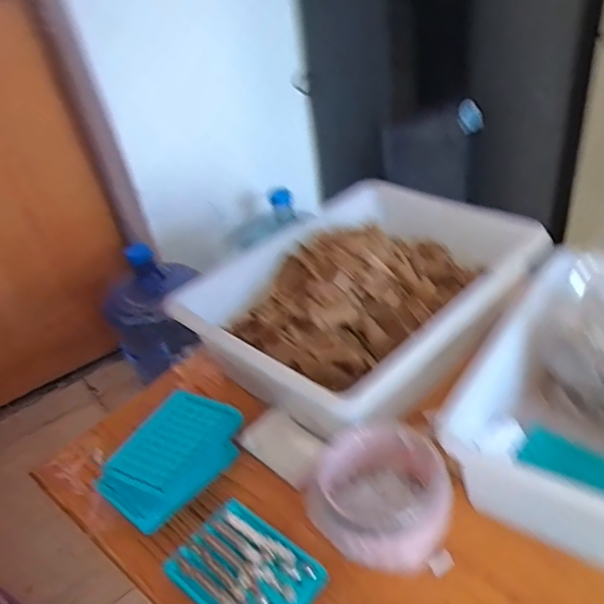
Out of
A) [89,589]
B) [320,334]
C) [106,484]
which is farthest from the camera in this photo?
[89,589]

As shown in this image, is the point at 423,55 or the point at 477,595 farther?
the point at 423,55

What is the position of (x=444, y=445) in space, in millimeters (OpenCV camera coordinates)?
(138, 139, 511)

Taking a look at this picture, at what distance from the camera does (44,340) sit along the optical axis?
4.806 feet

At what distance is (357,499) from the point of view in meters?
0.547

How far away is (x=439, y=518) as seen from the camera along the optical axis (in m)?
0.486

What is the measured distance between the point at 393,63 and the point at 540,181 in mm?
501

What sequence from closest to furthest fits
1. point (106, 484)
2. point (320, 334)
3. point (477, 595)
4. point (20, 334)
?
point (477, 595) < point (106, 484) < point (320, 334) < point (20, 334)

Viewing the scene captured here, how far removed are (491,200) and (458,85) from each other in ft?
1.070

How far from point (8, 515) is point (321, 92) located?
1.263 m

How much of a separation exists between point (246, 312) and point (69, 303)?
83.8cm

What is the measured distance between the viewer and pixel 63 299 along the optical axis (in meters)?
1.438

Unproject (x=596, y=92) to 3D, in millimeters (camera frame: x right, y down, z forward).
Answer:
(703, -497, 1305)

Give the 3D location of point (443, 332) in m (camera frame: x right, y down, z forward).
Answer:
(0.155, 0.034, 0.591)

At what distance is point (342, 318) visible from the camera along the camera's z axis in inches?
25.71

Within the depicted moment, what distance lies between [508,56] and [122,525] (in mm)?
1401

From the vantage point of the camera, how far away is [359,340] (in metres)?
0.668

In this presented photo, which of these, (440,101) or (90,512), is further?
(440,101)

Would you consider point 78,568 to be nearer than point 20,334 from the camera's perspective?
Yes

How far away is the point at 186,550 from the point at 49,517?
897mm

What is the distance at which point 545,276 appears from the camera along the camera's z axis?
2.124ft

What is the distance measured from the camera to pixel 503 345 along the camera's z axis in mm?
601

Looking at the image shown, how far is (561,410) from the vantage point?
1.979 ft
